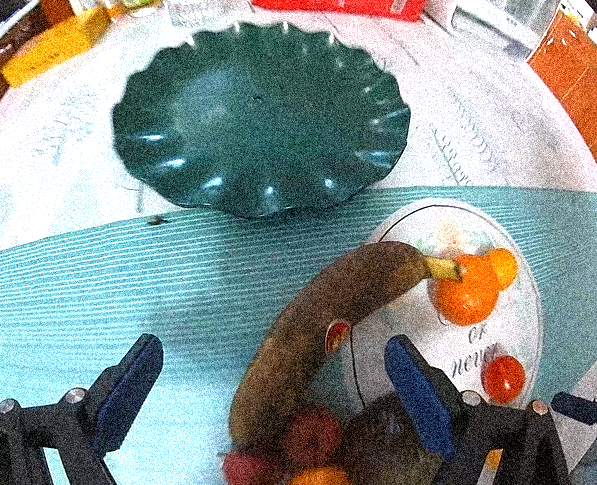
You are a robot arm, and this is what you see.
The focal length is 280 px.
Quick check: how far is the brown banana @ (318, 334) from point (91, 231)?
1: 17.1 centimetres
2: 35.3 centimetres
1
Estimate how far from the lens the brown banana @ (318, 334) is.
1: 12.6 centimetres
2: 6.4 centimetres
1
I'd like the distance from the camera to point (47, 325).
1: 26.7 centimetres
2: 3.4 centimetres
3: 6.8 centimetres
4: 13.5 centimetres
4
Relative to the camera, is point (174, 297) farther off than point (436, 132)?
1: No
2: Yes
1
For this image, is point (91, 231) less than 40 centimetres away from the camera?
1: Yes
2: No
1
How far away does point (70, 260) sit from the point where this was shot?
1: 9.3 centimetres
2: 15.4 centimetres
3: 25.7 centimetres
2
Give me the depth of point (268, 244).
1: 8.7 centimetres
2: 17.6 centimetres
2
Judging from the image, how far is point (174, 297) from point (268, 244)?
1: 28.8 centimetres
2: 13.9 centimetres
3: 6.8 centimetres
3
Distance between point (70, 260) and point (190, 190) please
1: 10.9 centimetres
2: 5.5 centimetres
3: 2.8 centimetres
1
